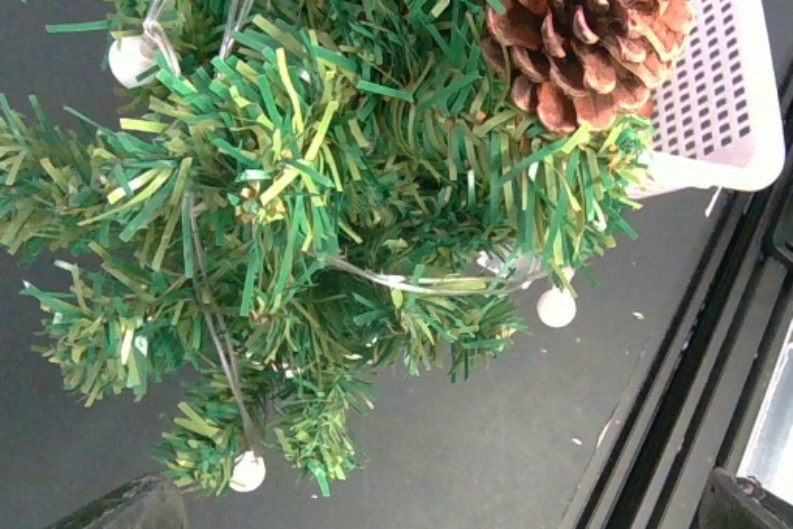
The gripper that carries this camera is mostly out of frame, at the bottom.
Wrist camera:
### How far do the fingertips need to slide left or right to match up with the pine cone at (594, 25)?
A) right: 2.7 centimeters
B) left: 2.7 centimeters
A) right: 2.7 centimeters

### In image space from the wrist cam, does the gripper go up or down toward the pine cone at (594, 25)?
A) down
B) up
B) up

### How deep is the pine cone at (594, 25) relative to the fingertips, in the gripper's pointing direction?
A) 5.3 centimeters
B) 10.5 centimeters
A) 5.3 centimeters

